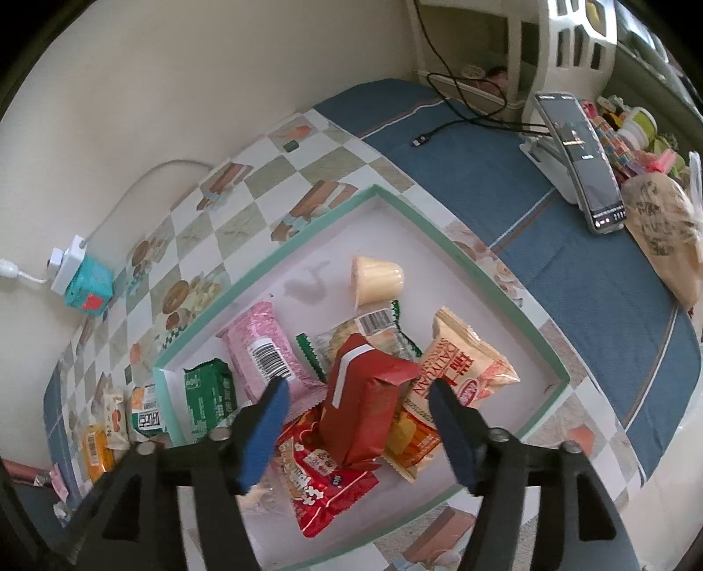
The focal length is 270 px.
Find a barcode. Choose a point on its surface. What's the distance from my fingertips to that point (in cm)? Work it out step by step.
Where the fingertips would meet: pixel (358, 384), depth ~ 12.9 cm
Barcode: pixel (374, 322), depth ~ 18.8 cm
Forward = object depth - fingertip depth = 18.8 - 12.9 = 5.9 cm
Right of the fingertips ~ 1.2 cm
Down from the fingertips ~ -2.8 cm
Straight-line distance = sqrt(forward**2 + right**2 + down**2) = sqrt(5.9**2 + 1.2**2 + (-2.8)**2) = 6.6 cm
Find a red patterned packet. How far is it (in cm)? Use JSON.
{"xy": [323, 488], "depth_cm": 13.6}
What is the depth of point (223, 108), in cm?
29.2
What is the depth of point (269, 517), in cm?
16.8
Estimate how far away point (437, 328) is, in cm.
15.6
